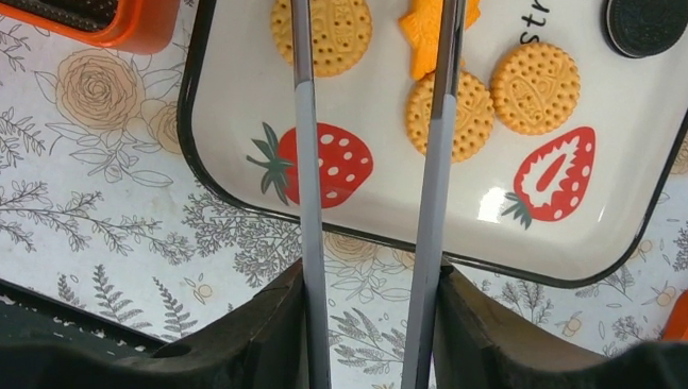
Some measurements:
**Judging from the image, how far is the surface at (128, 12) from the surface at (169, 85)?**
6.1 centimetres

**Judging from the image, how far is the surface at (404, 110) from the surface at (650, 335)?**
23.3 centimetres

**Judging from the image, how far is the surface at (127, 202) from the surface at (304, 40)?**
16.4 centimetres

